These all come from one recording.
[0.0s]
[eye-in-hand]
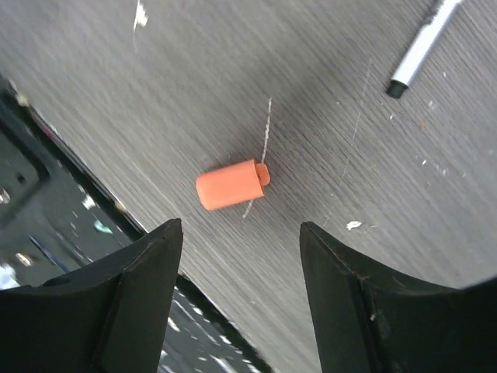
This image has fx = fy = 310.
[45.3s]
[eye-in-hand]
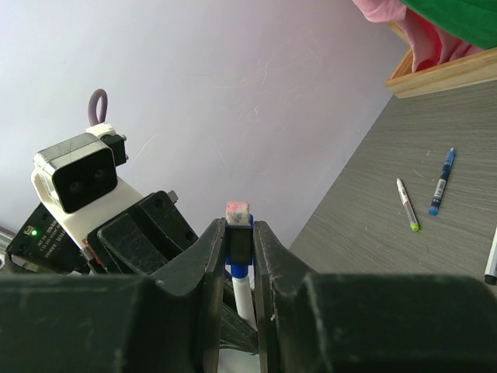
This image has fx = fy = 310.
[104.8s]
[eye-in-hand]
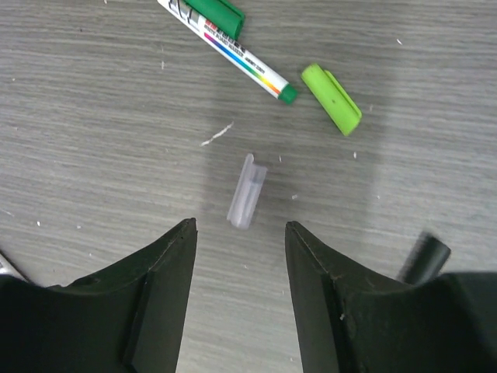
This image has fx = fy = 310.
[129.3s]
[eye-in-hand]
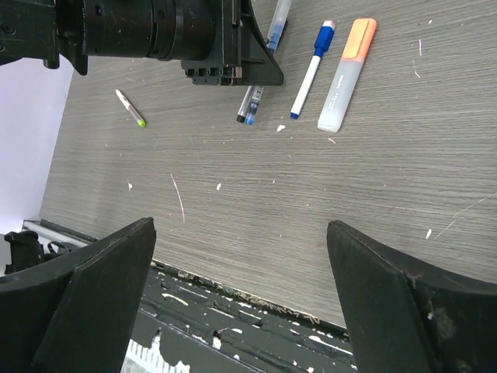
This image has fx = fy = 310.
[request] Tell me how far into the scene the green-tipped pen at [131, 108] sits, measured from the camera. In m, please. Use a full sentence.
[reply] The estimated depth of the green-tipped pen at [131, 108] from the camera is 0.528 metres.
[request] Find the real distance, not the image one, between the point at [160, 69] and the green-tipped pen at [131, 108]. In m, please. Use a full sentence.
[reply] The point at [160, 69] and the green-tipped pen at [131, 108] sit about 0.086 metres from each other.
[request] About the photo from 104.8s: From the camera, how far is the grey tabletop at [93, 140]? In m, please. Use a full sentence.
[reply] Looking through the camera, the grey tabletop at [93, 140] is about 0.210 metres away.
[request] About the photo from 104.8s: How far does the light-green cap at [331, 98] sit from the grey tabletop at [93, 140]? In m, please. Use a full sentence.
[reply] The vector from the grey tabletop at [93, 140] to the light-green cap at [331, 98] has a length of 0.159 metres.
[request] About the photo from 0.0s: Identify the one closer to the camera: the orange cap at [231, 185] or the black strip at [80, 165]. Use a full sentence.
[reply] Between the black strip at [80, 165] and the orange cap at [231, 185], the nearer to the camera turns out to be the orange cap.
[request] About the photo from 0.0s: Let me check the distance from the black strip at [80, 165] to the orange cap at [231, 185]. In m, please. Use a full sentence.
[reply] A straight line from the black strip at [80, 165] to the orange cap at [231, 185] would be 0.115 metres long.
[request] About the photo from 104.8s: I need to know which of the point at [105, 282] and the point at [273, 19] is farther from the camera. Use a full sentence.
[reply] Between the point at [105, 282] and the point at [273, 19], the more distant from the lens is the point at [273, 19].
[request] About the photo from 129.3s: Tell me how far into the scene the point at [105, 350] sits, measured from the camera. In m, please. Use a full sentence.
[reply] Measured from the camera, the point at [105, 350] is 0.099 metres away.
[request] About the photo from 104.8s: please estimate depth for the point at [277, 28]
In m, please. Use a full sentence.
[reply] Measured from the camera, the point at [277, 28] is 0.172 metres away.
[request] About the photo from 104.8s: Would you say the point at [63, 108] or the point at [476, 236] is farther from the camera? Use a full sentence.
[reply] Given the point at [63, 108] and the point at [476, 236], the farther one from the lens is the point at [63, 108].
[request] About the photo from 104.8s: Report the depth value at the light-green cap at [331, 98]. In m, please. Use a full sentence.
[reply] The light-green cap at [331, 98] is at a depth of 0.162 metres.
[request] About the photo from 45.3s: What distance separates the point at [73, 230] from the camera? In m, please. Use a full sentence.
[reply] The point at [73, 230] appears at a camera distance of 0.208 metres.
